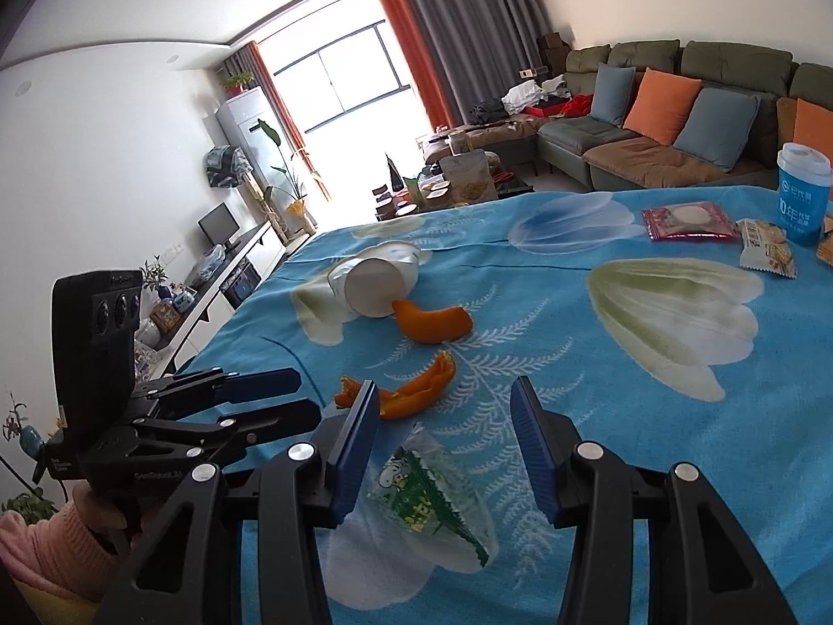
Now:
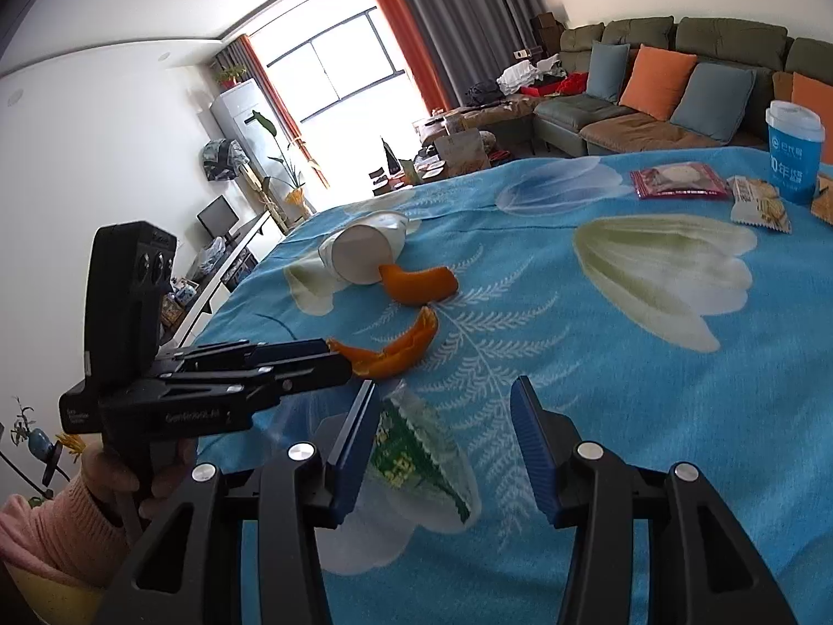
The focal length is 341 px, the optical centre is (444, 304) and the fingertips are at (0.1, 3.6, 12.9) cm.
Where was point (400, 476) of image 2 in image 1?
[420, 521]
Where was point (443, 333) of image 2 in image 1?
[459, 375]
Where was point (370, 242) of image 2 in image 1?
[385, 276]
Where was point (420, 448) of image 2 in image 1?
[440, 496]
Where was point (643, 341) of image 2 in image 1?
[654, 391]
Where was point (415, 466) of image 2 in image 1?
[434, 510]
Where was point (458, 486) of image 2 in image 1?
[477, 530]
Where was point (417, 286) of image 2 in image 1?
[432, 325]
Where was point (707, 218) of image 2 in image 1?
[716, 262]
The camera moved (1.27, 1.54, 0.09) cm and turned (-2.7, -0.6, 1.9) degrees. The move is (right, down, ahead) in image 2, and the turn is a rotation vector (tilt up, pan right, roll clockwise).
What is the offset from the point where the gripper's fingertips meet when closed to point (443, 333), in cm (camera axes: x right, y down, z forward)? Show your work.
Match in image 1: (459, 375)
Lens distortion: small
Without the rotation = (459, 375) rotated by (2.7, 0.6, -1.9) degrees = (464, 358)
Shift in y = 358 - 333 = 25 px
Pixels from centre = 358 - 304 = 54 px
Depth = (focal length · move down - pixels from centre · move ahead) / shift = (341 · 1.54 - 54 · 0.09) / 25 = (525.14 - 4.86) / 25 = 520.28 / 25 = 20.8 cm
Right of the camera = (x - centre x) · depth / focal length = (443 - 444) · 20.8 / 341 = -0.1 cm
Down from the camera = (y - centre y) · depth / focal length = (333 - 304) · 20.8 / 341 = 1.8 cm
From the fingertips = (right, down, depth) - fingertips = (-0.1, 1.8, 20.8) - (0.1, 3.6, 12.9) = (-0.2, -1.8, 7.9) cm
Is that point where the fingertips would close? no
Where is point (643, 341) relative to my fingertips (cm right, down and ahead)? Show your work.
Match in image 1: (654, 391)
Lens distortion: too large to triangulate
Depth ≈ 14.4 cm
Right of the camera ≈ 9.7 cm
Down from the camera ≈ 1.8 cm
From the fingertips = (right, down, depth) - fingertips = (9.7, 1.8, 14.4) - (0.1, 3.6, 12.9) = (9.6, -1.8, 1.5) cm
Is that point where the fingertips would close? no
